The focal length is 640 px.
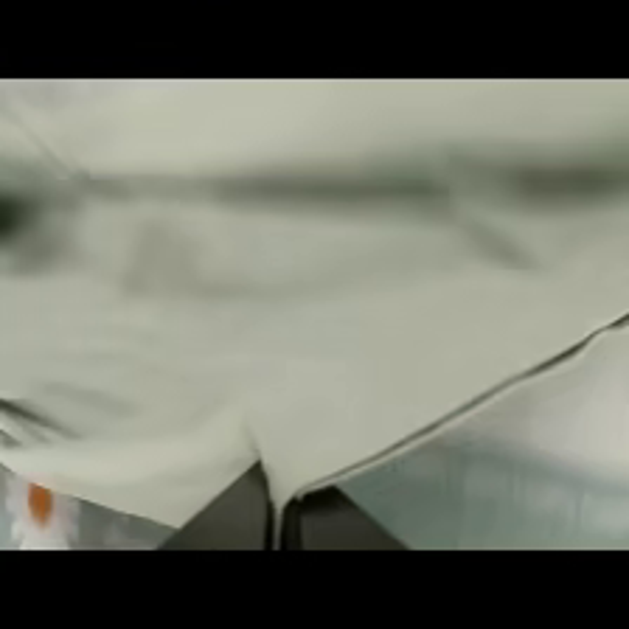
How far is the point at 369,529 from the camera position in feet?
0.462

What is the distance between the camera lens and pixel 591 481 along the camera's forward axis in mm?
311

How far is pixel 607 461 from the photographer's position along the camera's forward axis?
0.307 metres

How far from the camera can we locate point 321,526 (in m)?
0.143

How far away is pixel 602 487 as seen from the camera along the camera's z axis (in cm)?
30.9

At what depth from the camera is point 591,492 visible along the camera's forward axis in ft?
1.023
